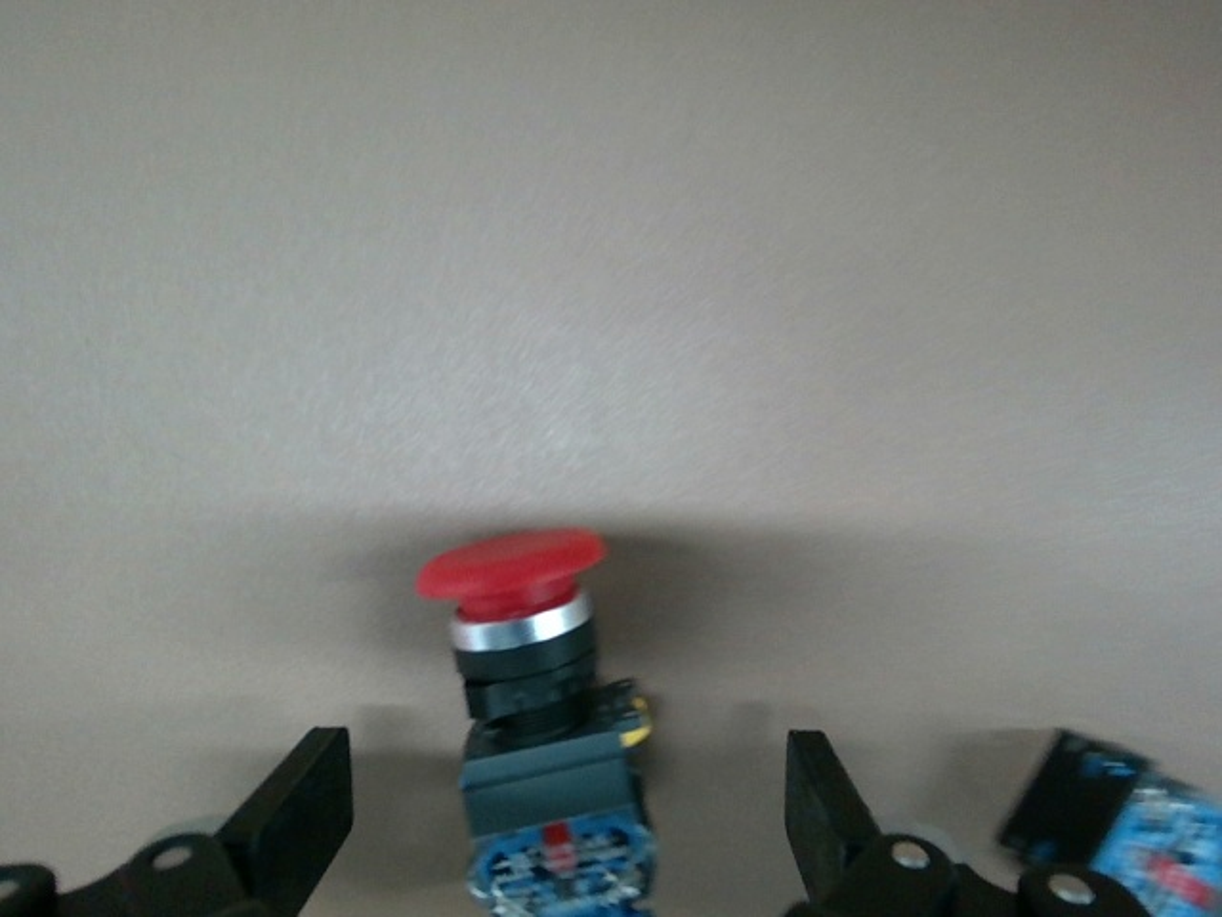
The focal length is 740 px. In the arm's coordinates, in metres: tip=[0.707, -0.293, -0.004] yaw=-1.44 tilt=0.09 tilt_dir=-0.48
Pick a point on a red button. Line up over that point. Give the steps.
Red button: pixel (516, 652)
Where the gripper would land: (570, 746)
Gap right in the picture ~ -0.009 m
Gap up in the picture ~ 0.027 m
Picture right, in the arm's axes = (cos(yaw), sin(yaw)) = (cos(-1.44), sin(-1.44)) = (0.130, -0.991)
Picture up, in the arm's axes = (-sin(yaw), cos(yaw)) = (0.991, 0.130)
Move = gap right * picture right + gap up * picture up = -0.009 * (0.130, -0.991) + 0.027 * (0.991, 0.130) = (0.026, 0.012) m
New position = tip + move = (0.707, -0.293) + (0.026, 0.012) = (0.733, -0.281) m
Distance to move = sqrt(0.026**2 + 0.012**2) = 0.029 m
Already lined up (within 0.02 m)? 0.029 >= 0.02, so no
